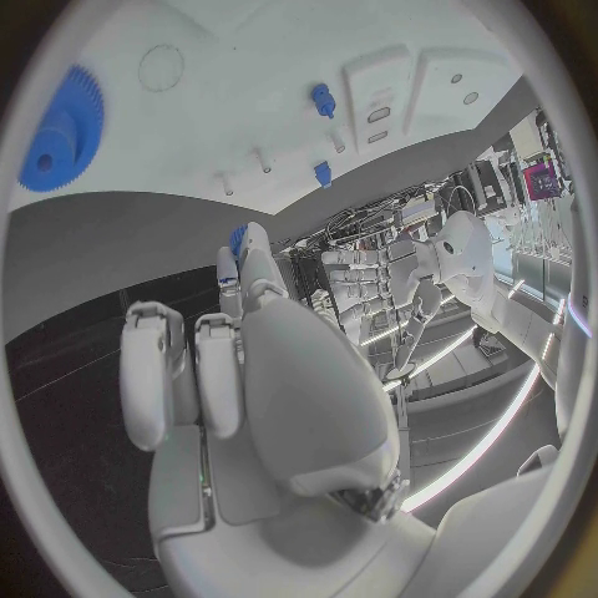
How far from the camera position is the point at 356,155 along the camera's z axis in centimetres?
18.6

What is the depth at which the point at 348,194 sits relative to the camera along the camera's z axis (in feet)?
1.163

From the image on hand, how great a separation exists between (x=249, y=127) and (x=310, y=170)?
4.49 inches

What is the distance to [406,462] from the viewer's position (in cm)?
153.0

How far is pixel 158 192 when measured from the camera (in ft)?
0.357

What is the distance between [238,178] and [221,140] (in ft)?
0.185

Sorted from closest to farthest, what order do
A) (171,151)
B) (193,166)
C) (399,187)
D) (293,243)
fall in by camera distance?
(171,151) → (193,166) → (399,187) → (293,243)

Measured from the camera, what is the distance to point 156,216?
0.135 metres

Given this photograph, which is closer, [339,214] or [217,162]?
[217,162]

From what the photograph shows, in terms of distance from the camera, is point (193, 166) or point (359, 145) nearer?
point (193, 166)

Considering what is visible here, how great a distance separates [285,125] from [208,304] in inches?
28.51

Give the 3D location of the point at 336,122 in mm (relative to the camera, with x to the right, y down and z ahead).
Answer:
(40, -132, 121)

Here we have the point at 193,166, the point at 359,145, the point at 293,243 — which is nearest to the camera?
the point at 193,166

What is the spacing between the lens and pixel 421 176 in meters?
0.341

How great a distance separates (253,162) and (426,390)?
14.447ft

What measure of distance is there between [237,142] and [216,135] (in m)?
0.021

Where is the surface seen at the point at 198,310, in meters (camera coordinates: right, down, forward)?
(-0.421, 0.042, 0.670)

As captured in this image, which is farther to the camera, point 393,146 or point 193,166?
point 393,146

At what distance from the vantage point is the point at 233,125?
91 mm

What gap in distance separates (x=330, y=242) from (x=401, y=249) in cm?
46.2

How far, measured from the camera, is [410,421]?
2.385 meters

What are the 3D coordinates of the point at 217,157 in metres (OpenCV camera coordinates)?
(-0.064, -0.094, 0.112)

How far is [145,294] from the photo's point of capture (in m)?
0.483
